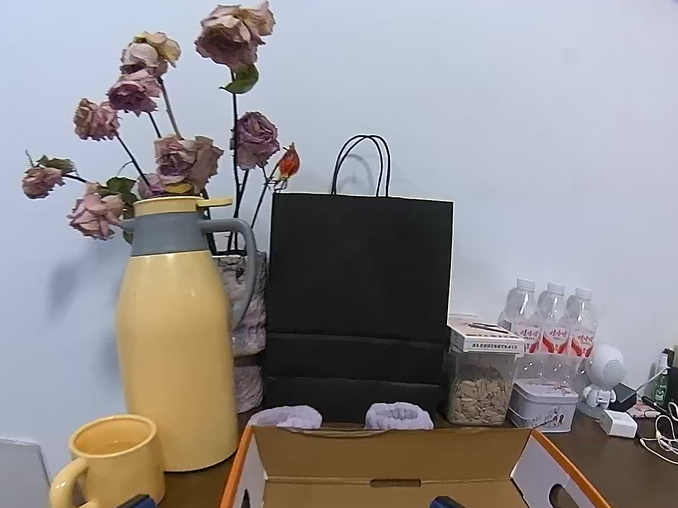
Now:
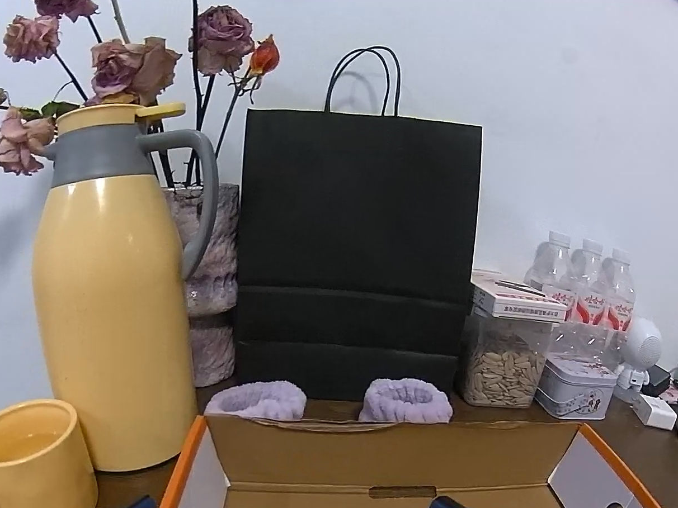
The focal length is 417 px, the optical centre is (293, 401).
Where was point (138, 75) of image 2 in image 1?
[193, 169]
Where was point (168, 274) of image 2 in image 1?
[221, 325]
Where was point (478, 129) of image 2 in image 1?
[450, 204]
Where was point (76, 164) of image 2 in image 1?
[151, 240]
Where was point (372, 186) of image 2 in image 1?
[369, 254]
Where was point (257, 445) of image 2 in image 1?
[288, 448]
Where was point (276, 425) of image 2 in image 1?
[303, 432]
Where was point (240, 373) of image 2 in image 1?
[267, 401]
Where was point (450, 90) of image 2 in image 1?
[433, 164]
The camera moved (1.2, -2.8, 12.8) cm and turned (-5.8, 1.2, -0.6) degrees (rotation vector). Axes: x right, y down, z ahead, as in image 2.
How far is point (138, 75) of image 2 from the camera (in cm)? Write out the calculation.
In image 1: (193, 169)
Lens distortion: too large to triangulate
Estimated depth ≈ 26.2 cm
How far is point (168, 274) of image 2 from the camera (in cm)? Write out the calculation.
In image 1: (221, 325)
Lens distortion: too large to triangulate
Estimated depth ≈ 31.3 cm
